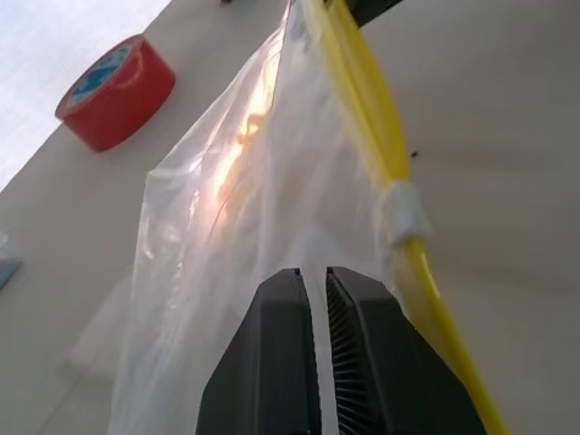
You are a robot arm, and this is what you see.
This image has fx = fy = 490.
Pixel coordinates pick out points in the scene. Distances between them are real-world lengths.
How far are the spot at pixel <285, 373> and the spot at pixel <100, 331> from each other?
=> 10 inches
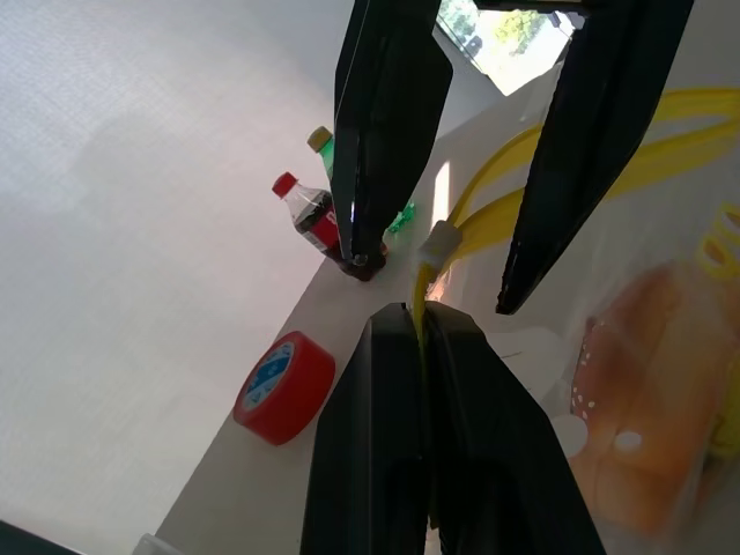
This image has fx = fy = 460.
How far are the spot at pixel <415, 88> and the spot at pixel <602, 164> from each other?
=> 2 inches
